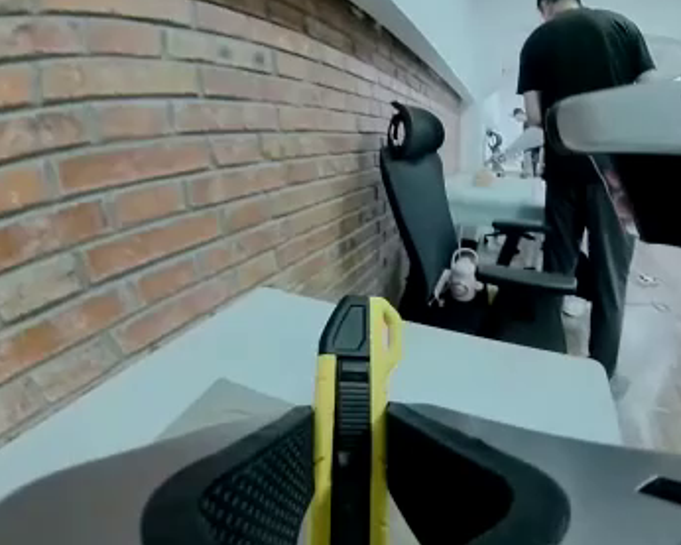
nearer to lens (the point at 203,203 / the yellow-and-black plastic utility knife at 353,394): yellow-and-black plastic utility knife at 353,394
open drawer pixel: Not found
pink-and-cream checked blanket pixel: Not in the image
